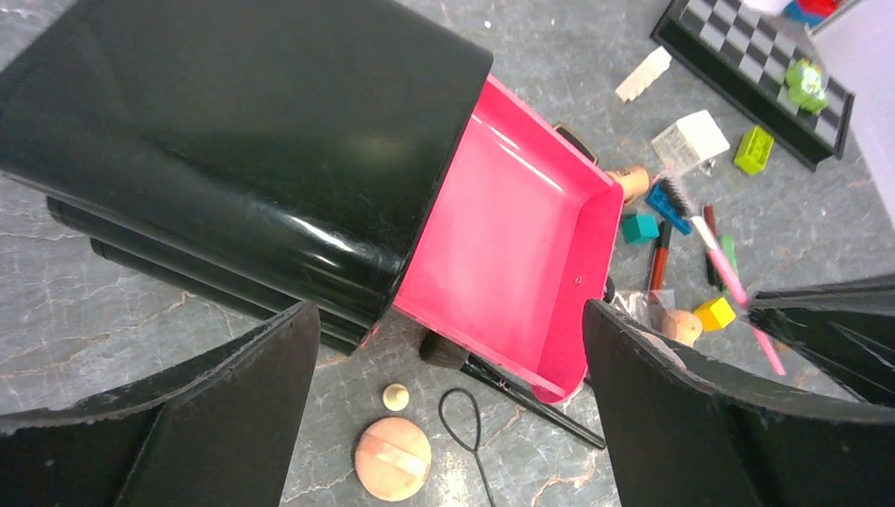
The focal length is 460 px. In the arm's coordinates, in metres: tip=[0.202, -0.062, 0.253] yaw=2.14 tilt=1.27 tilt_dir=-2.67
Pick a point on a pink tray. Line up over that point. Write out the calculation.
Pink tray: pixel (508, 269)
Where the gripper would land: (359, 383)
Gap right in the picture ≈ 0.084 m
Gap up in the picture ≈ 0.068 m
Picture right, in the arm's axes = (cos(yaw), sin(yaw)) = (cos(2.14), sin(2.14)) = (-0.539, 0.842)
Picture up, in the arm's axes = (-sin(yaw), cos(yaw)) = (-0.842, -0.539)
Move = gap right × picture right + gap up × picture up = 0.084 × (-0.539, 0.842) + 0.068 × (-0.842, -0.539) = (-0.103, 0.034) m
New position = tip + move = (0.202, -0.062) + (-0.103, 0.034) = (0.099, -0.028) m
Distance to move = √((-0.103)² + 0.034²) = 0.108 m
Lined up before the move (within 0.02 m)? 0.108 ≥ 0.02, so no
